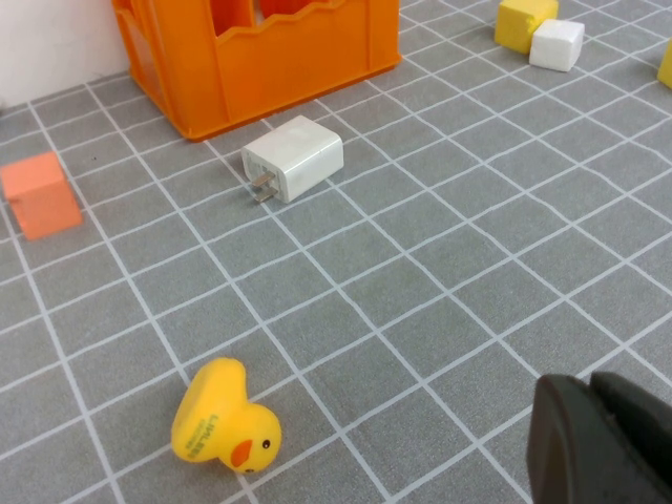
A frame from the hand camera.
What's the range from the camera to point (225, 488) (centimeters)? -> 28.0 centimeters
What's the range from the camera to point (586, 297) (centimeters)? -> 35.0 centimeters
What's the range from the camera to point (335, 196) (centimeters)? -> 42.8 centimeters
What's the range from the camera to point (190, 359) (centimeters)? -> 33.4 centimeters
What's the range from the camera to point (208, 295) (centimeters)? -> 36.7 centimeters
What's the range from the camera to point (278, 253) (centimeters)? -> 38.9 centimeters
